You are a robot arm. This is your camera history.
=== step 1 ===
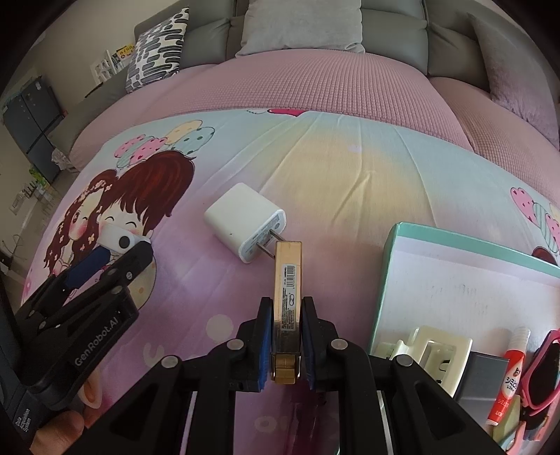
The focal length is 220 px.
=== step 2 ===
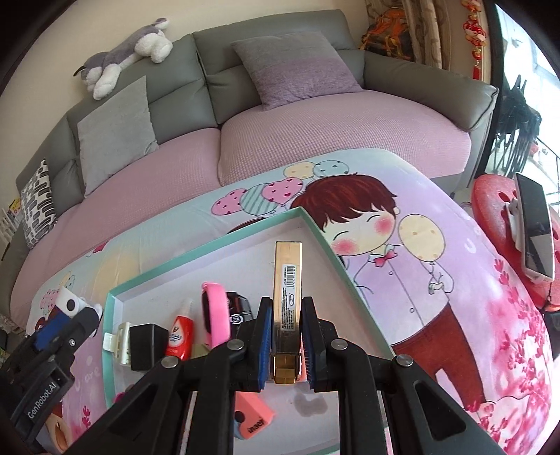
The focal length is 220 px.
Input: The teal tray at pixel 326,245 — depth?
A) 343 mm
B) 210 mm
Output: B) 210 mm
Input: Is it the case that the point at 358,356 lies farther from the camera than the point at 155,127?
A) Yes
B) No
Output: B) No
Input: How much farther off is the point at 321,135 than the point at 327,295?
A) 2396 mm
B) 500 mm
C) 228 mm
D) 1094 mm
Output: C) 228 mm
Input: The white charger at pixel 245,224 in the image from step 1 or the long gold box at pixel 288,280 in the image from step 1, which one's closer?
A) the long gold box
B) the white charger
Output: A) the long gold box
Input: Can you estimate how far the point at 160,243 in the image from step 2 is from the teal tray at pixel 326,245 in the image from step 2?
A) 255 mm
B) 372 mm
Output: A) 255 mm
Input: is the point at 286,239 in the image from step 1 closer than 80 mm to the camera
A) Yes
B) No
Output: B) No
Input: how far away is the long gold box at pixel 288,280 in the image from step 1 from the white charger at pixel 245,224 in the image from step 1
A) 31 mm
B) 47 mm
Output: B) 47 mm
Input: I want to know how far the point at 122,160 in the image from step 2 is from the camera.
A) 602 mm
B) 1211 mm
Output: A) 602 mm
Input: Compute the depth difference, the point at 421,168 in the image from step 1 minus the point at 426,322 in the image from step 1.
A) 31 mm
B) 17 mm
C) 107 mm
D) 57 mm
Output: D) 57 mm
